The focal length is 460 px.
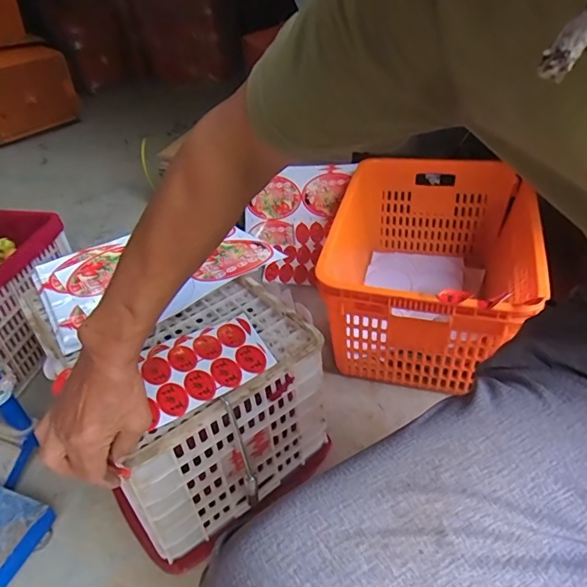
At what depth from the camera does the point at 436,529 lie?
0.25 meters

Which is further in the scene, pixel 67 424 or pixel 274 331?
pixel 274 331

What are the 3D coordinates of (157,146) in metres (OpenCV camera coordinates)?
(-0.717, -0.775, 2.432)

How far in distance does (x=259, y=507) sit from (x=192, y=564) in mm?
130

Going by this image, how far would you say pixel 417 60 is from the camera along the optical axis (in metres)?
0.27

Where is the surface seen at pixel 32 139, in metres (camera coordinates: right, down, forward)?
(-1.340, -0.790, 2.365)

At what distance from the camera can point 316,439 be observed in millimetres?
806

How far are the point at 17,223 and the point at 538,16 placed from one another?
1.21 m

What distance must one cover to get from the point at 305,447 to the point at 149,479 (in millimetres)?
301

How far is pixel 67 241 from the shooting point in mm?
1444

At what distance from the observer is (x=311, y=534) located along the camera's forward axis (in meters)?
0.24

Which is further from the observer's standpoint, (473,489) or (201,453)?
(201,453)

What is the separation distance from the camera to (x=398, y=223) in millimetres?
1276

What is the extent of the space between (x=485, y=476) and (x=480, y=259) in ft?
3.48

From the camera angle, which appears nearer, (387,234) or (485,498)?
(485,498)

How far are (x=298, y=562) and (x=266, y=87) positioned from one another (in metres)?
0.30

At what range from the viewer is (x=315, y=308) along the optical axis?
4.011ft

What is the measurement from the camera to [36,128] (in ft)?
7.88

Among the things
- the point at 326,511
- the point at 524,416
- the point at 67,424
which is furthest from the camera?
the point at 67,424

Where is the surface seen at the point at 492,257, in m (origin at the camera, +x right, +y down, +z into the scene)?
(0.516, -0.094, 1.196)

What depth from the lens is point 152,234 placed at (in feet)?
1.35

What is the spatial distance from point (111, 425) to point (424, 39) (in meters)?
0.42

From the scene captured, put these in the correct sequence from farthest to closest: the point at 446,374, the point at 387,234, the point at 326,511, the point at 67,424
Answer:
the point at 387,234 > the point at 446,374 > the point at 67,424 > the point at 326,511
